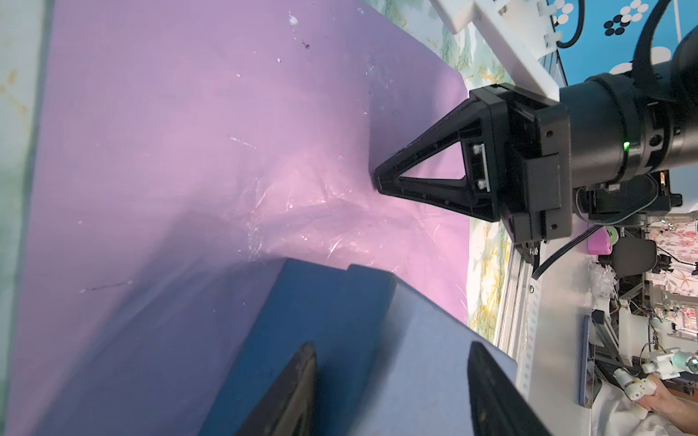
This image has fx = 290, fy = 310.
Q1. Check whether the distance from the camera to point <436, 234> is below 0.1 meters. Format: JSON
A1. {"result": false}

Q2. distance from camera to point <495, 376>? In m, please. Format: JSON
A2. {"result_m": 0.076}

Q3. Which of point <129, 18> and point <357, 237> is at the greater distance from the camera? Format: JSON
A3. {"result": "point <357, 237>"}

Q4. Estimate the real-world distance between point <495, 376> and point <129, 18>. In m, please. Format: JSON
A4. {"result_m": 0.166}

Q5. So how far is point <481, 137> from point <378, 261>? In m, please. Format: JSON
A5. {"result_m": 0.099}

